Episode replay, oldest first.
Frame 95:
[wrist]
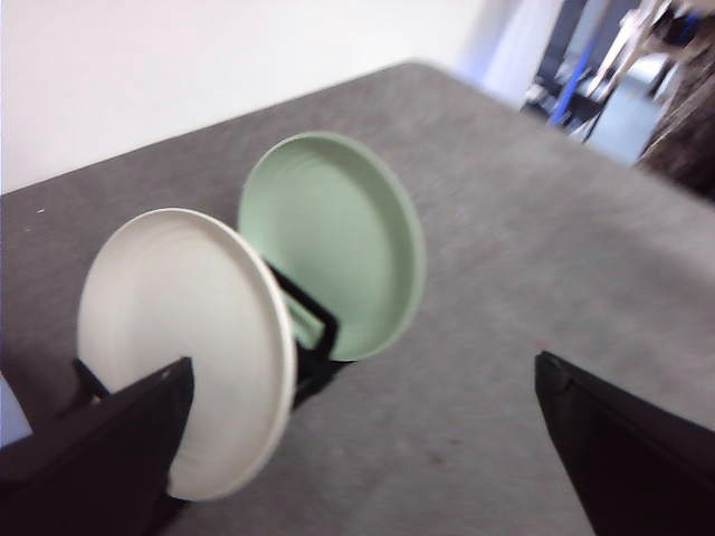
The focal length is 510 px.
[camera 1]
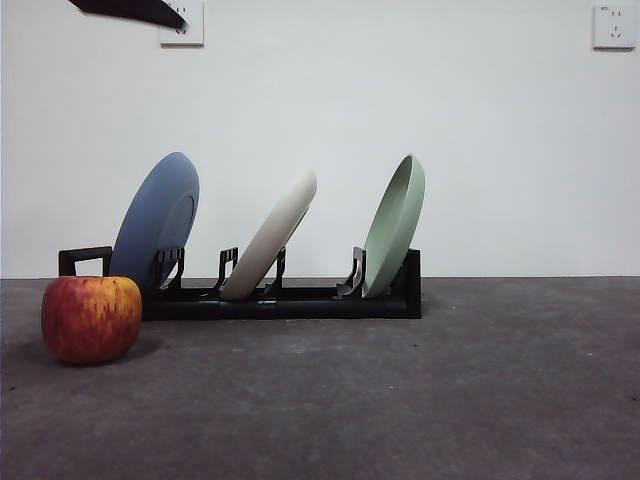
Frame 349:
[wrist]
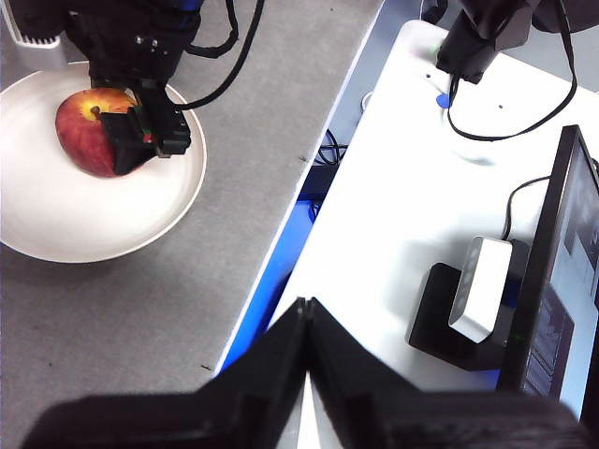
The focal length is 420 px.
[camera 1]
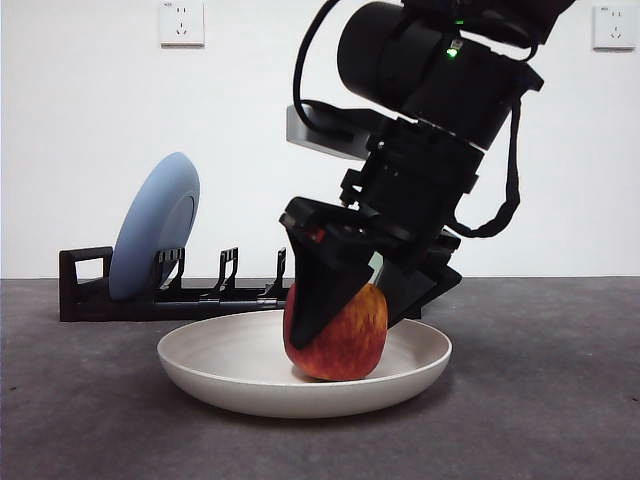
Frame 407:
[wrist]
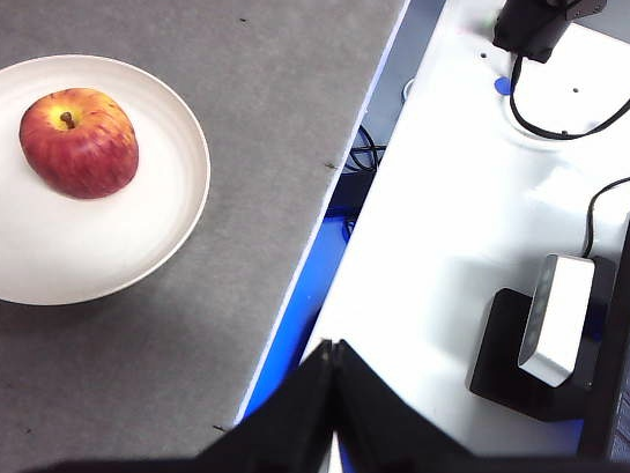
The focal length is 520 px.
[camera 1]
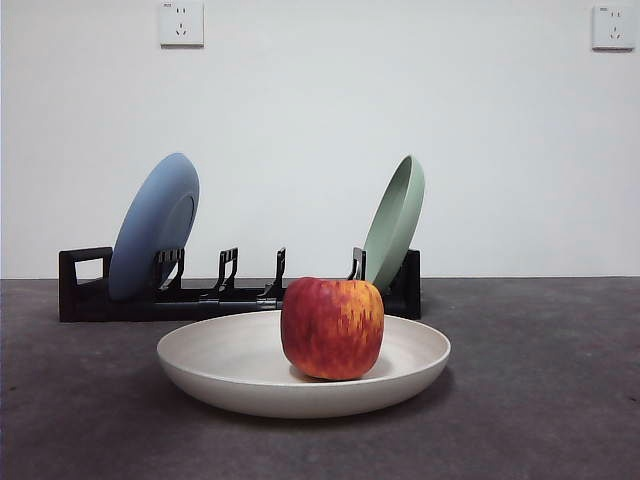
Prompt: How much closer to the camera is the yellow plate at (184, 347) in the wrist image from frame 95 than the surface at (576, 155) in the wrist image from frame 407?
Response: 16.2 cm.

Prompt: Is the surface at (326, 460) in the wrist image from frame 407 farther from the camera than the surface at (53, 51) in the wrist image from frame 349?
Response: No.

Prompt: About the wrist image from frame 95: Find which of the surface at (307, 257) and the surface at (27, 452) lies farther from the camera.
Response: The surface at (307, 257).

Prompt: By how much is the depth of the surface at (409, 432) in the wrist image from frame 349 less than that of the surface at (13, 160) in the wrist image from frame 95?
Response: 51.5 cm.

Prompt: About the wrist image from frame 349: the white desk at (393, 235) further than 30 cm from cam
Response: Yes.

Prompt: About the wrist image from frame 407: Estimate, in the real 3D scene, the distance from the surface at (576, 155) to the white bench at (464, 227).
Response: 15.9 cm.

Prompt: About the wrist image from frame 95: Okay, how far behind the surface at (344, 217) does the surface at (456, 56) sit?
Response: 70.7 cm.

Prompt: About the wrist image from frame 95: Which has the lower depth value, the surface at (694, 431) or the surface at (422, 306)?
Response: The surface at (694, 431).

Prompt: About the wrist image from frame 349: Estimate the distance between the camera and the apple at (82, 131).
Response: 36.4 cm.

